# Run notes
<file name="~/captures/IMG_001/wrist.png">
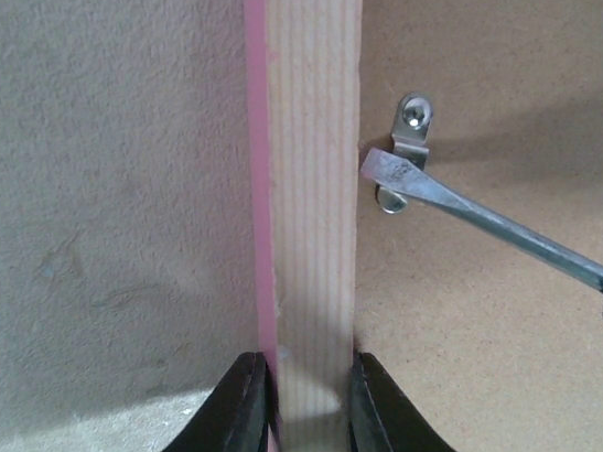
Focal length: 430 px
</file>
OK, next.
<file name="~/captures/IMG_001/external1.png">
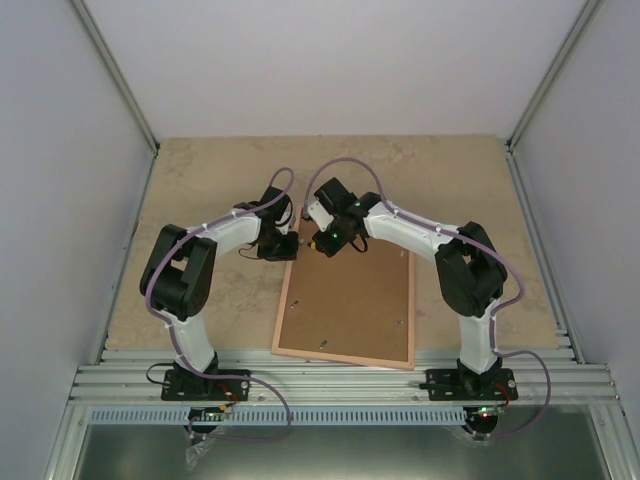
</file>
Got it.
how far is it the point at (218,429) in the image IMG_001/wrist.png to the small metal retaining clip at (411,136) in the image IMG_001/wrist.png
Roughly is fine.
approx. 62 millimetres
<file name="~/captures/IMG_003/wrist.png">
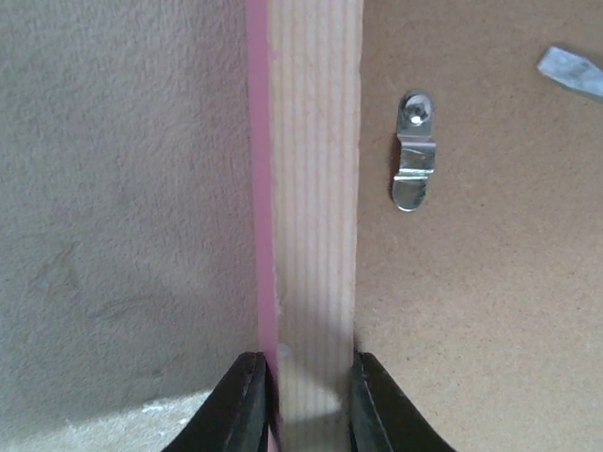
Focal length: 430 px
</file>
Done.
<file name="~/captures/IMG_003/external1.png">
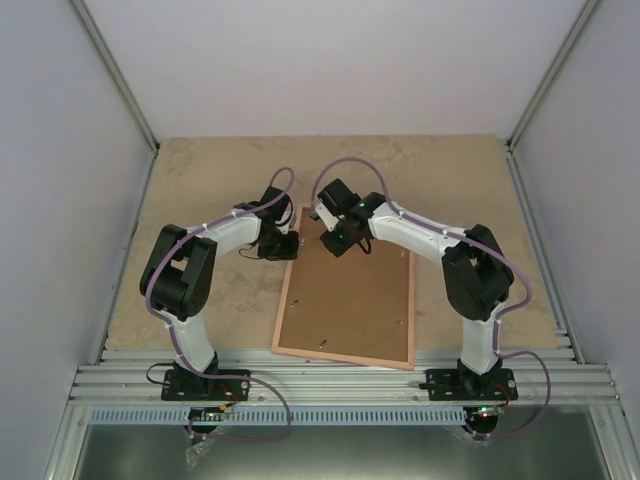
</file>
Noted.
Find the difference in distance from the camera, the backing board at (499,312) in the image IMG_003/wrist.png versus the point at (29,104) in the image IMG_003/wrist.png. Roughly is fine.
approx. 31 millimetres
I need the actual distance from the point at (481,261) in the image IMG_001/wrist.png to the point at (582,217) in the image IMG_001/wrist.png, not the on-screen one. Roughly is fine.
approx. 30 millimetres
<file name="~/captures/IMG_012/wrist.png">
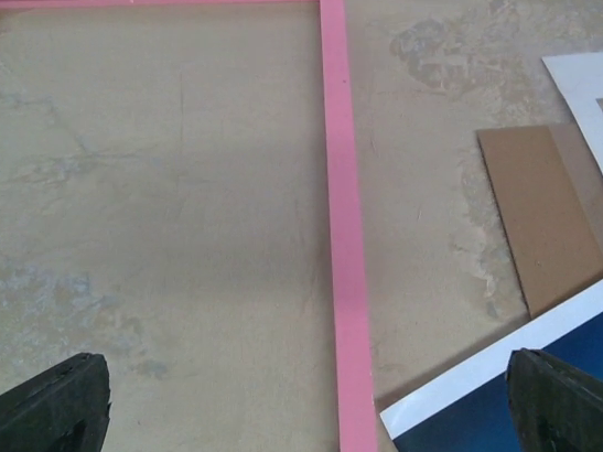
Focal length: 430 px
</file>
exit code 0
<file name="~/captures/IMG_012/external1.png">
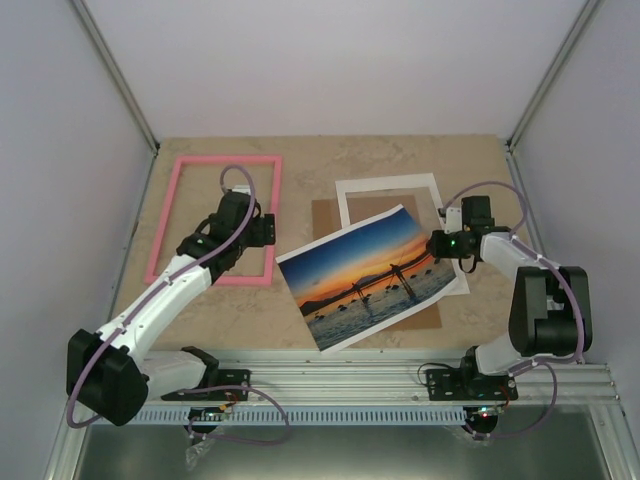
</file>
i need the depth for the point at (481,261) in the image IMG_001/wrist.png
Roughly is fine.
approx. 97 millimetres
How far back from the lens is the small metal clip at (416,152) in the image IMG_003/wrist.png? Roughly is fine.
approx. 87 millimetres
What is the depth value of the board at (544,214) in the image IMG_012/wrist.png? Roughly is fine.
approx. 299 millimetres
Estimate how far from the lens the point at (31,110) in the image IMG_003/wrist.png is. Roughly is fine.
approx. 74 millimetres
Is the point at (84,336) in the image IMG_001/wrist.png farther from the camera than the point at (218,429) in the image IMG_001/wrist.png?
yes
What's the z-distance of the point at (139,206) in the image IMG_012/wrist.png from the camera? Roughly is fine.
approx. 308 millimetres
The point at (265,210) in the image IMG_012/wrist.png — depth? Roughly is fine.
approx. 305 millimetres
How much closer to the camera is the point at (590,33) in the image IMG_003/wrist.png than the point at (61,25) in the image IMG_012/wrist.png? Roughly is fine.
288 millimetres
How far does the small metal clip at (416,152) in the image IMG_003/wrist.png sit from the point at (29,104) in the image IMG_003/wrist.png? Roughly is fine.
approx. 72 millimetres
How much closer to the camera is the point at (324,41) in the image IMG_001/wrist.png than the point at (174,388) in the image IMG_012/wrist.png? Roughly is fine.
198 millimetres
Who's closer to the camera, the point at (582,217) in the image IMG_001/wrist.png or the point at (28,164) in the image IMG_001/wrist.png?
the point at (28,164) in the image IMG_001/wrist.png
